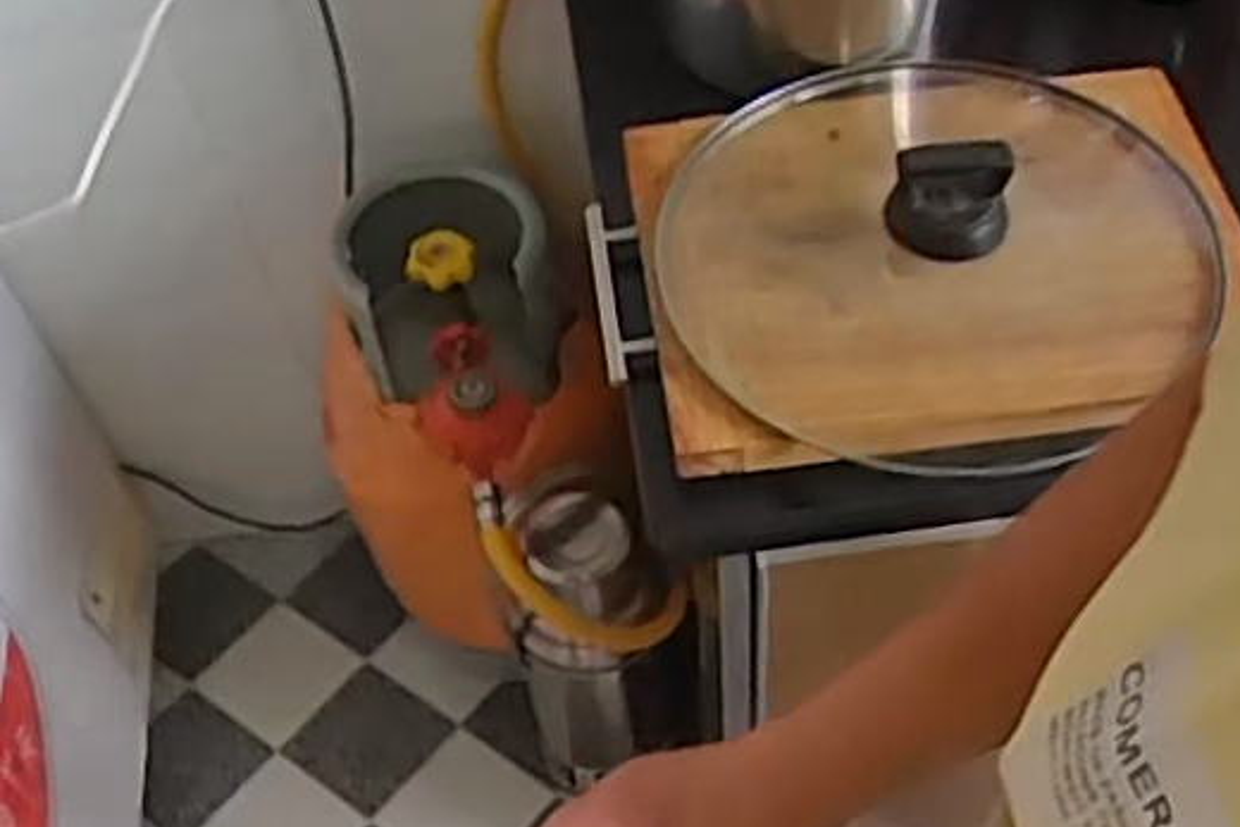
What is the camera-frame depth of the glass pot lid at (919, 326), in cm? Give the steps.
Opposite edges: (651, 270), (1226, 270)
True size across the view ≈ 34.8 cm
Size in pixels = 1226 − 651 = 575 px
Focal length ≈ 1440 px
Distance = focal length × true size ÷ size in pixels = 1440 × 34.8 ÷ 575 = 87.2 cm
